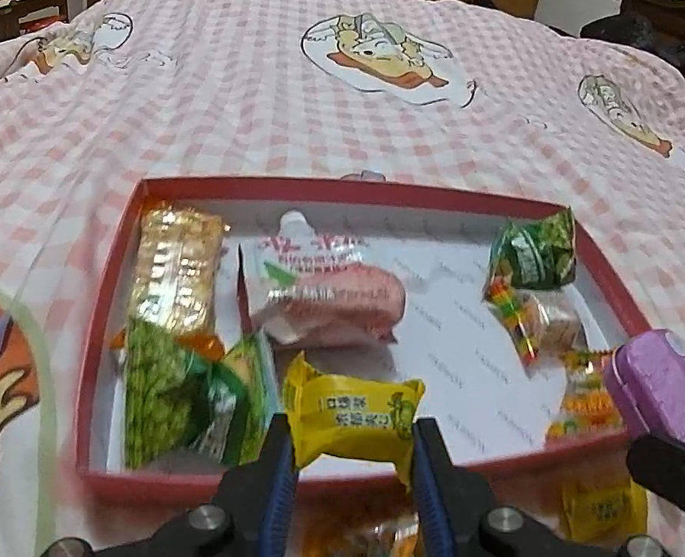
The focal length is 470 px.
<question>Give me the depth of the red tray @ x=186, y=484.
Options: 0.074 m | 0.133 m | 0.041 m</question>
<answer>0.133 m</answer>
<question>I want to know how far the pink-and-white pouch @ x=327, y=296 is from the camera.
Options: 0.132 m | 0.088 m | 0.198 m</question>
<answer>0.198 m</answer>
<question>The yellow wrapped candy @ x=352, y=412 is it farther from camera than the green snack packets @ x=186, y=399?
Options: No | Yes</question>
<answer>No</answer>
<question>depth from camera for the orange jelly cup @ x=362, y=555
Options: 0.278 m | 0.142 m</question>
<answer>0.142 m</answer>
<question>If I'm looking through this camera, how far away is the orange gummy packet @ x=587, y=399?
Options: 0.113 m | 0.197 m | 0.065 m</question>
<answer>0.197 m</answer>
